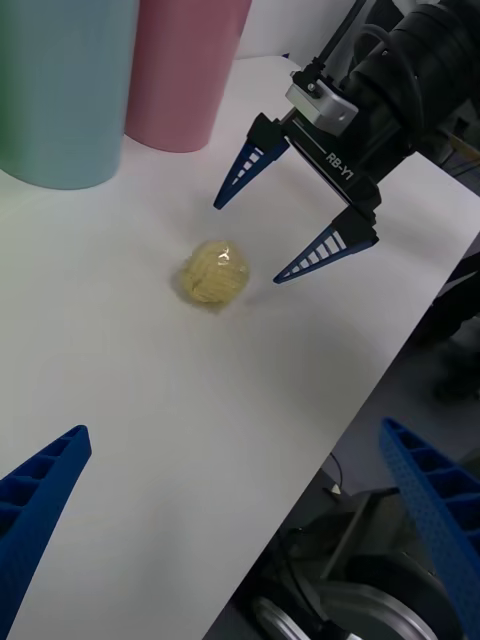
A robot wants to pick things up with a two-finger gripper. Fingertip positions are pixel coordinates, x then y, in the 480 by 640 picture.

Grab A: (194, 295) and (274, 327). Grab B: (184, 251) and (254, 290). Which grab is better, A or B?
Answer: B

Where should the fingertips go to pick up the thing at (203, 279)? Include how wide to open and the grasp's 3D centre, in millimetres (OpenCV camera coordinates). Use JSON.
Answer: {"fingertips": [[176, 260], [253, 292]], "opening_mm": 86, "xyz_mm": [-24, -47, 406]}

